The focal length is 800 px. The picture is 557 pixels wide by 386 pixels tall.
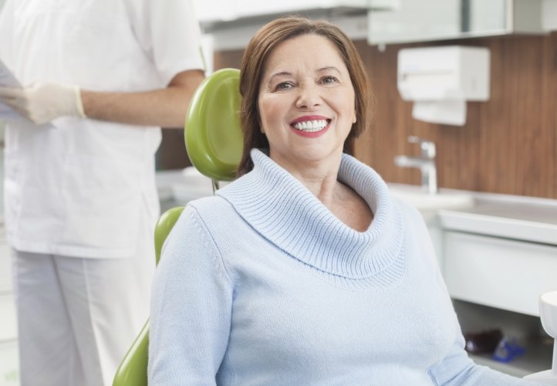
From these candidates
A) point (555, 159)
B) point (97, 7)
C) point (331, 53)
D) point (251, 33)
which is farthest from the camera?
point (251, 33)

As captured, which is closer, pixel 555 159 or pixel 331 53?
pixel 331 53

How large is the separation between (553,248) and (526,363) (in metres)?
0.51

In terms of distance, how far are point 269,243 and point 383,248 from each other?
196 millimetres

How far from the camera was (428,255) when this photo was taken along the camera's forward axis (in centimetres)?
142

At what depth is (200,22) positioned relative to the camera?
3529 mm

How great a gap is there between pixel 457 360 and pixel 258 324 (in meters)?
0.40

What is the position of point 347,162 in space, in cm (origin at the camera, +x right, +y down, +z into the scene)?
(13, -6, 149)

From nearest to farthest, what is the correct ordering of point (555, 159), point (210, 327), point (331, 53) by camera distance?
point (210, 327) → point (331, 53) → point (555, 159)

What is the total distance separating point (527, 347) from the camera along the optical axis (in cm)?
273

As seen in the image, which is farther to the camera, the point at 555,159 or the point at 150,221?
the point at 555,159

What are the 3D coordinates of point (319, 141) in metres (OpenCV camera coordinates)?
(0.07, -0.09, 1.35)

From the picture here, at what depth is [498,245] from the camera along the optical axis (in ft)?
7.90

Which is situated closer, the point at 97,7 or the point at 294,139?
the point at 294,139

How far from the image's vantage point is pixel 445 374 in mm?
1363

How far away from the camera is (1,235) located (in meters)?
2.84

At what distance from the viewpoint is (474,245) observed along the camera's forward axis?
2.48 meters

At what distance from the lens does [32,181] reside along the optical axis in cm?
193

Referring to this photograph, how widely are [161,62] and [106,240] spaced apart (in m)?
0.44

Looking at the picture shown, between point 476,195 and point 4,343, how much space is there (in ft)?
5.90

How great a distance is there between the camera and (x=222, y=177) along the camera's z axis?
1496 millimetres

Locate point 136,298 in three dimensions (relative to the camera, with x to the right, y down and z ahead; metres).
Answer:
(-0.34, 0.25, 1.94)

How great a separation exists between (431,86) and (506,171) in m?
0.41
